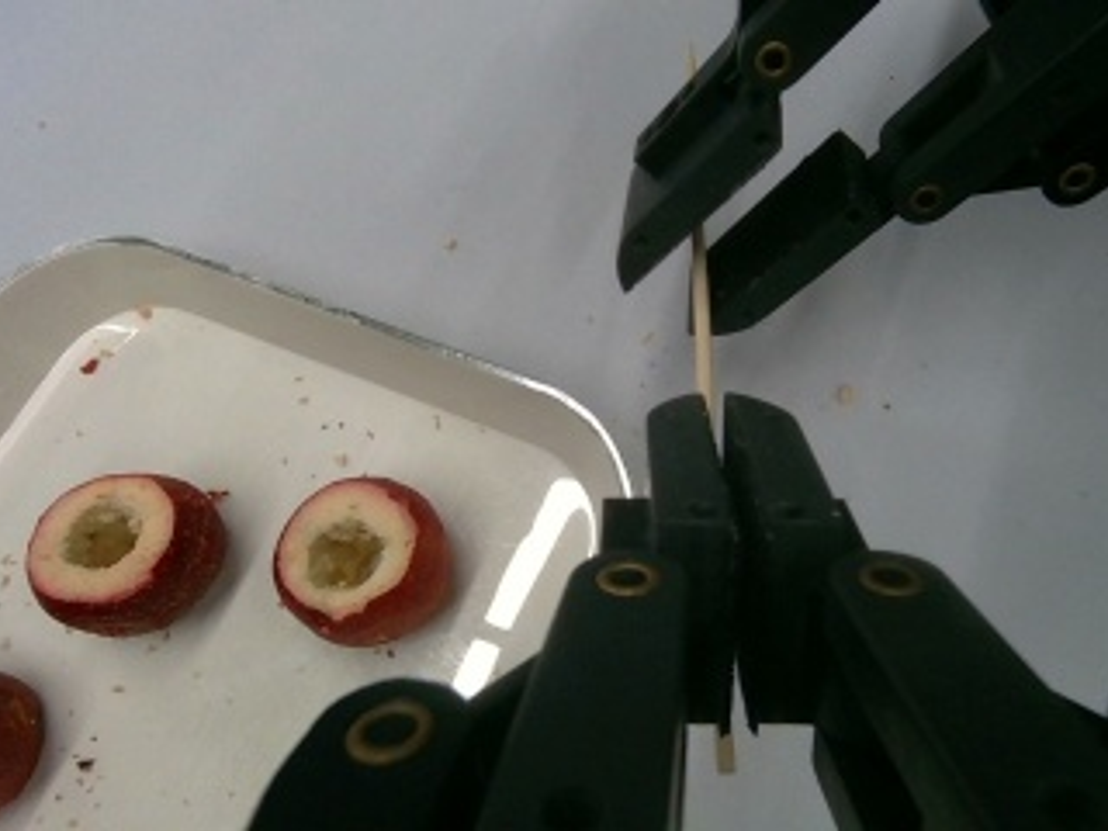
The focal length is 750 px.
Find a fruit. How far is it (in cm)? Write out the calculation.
Location: (126, 559)
Opposite edges: (128, 476), (128, 635)
Size in pixels = 635 - 476 = 159 px
Actual size ≈ 2.9 cm
Distance = focal length · actual size / size in pixels = 750 · 2.9 / 159 = 13.7 cm
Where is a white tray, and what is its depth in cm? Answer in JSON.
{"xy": [133, 361], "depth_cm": 17.1}
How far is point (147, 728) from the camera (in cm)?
14.2
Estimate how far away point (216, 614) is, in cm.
14.9
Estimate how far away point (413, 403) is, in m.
0.165
